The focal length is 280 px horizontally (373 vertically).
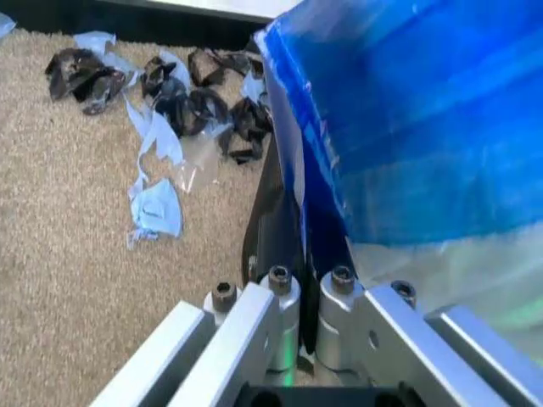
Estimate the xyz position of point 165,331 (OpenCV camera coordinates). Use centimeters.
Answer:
(-2.7, 2.5, 7.1)

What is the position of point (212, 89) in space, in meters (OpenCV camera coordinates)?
(-0.090, -0.134, 0.428)

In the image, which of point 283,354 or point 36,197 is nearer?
point 283,354

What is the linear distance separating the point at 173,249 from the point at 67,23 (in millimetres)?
275

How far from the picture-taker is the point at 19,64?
1.128ft

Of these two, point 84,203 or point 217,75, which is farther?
point 217,75

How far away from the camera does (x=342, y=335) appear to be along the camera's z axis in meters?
0.088

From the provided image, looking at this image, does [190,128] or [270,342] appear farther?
[190,128]

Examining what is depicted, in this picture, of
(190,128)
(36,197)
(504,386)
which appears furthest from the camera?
(190,128)

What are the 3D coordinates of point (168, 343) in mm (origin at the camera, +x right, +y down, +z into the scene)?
(-25, 26, 67)

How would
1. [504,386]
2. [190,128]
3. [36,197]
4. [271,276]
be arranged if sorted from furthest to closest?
[190,128] > [36,197] > [271,276] > [504,386]

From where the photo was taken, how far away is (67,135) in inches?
13.01

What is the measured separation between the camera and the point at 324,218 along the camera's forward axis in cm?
11.7

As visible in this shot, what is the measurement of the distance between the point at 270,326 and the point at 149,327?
0.825 ft

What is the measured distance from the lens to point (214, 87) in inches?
16.96

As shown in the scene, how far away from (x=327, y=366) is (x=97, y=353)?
25.8cm

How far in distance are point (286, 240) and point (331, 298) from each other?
0.96 inches

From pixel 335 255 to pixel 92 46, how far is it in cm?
41.9

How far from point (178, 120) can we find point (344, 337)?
1.123ft

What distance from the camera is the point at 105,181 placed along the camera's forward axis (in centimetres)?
32.5

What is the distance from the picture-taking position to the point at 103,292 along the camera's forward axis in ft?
0.928

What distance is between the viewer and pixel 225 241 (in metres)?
0.347

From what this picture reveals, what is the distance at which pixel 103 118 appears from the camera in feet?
1.157
